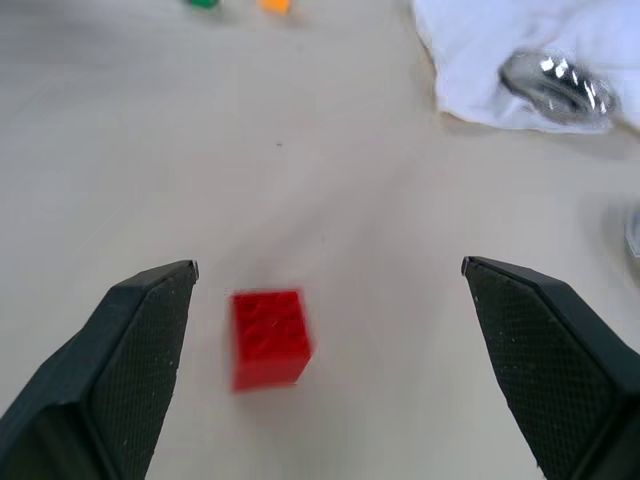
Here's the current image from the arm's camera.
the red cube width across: 3.2 cm.
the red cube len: 4.5 cm.
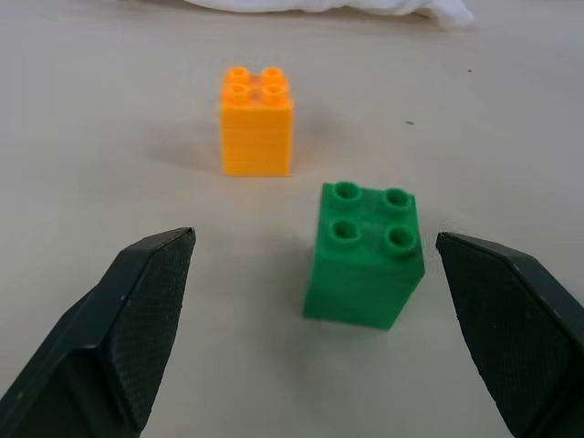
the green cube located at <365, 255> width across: 3.1 cm.
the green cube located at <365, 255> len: 4.6 cm.
